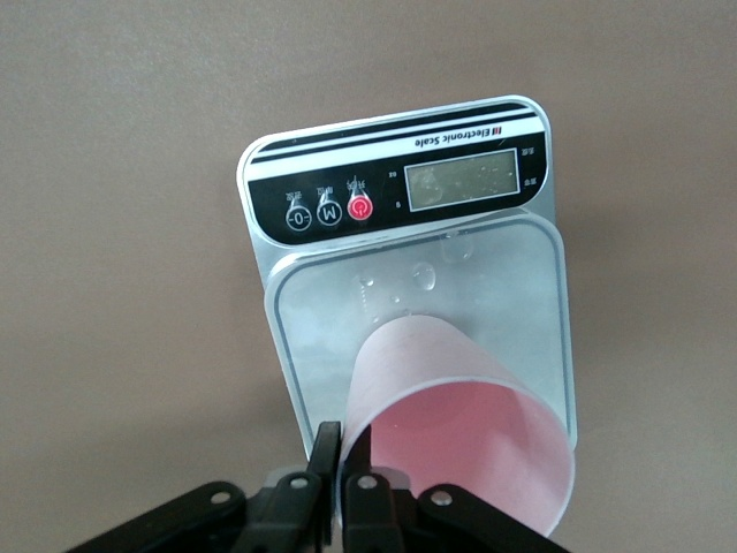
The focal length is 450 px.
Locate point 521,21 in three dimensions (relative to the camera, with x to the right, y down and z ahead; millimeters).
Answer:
(72, -125, 213)

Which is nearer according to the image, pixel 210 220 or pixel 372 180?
pixel 372 180

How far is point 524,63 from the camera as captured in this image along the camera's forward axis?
8.63 inches

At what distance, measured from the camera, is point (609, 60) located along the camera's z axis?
223 mm

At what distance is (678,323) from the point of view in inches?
10.70

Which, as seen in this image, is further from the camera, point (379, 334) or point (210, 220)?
point (210, 220)

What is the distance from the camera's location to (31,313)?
230mm

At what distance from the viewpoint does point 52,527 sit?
268 millimetres

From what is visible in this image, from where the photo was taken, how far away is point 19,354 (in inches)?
9.27

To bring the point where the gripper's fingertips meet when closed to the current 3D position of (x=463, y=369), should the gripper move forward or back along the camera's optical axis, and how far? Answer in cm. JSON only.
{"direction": "back", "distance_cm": 2.5}

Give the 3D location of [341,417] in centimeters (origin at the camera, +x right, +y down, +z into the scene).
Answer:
(-1.6, 7.1, 23.2)

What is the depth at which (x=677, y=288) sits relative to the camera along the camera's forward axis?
0.265 meters

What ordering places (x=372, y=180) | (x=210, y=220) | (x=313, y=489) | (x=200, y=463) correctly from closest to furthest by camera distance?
1. (x=313, y=489)
2. (x=372, y=180)
3. (x=210, y=220)
4. (x=200, y=463)

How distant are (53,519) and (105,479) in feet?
0.136

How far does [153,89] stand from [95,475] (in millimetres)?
220

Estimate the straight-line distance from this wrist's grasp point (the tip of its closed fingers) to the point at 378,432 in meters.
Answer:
0.047

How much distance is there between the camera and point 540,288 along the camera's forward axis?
21.4 cm

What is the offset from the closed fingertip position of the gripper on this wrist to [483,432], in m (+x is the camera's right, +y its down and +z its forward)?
(0.059, 0.003, 0.029)

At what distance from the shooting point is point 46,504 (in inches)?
10.36

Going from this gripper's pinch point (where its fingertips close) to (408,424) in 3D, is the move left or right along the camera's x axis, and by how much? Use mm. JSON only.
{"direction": "right", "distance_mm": 28}

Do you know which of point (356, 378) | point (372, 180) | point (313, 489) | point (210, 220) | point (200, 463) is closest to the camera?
point (313, 489)

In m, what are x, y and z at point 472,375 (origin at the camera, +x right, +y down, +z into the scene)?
(0.030, 0.028, 0.134)

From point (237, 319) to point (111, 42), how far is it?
143 mm

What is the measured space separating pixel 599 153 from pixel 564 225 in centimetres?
4.1

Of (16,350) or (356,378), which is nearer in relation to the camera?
(356,378)

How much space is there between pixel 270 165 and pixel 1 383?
0.192 metres
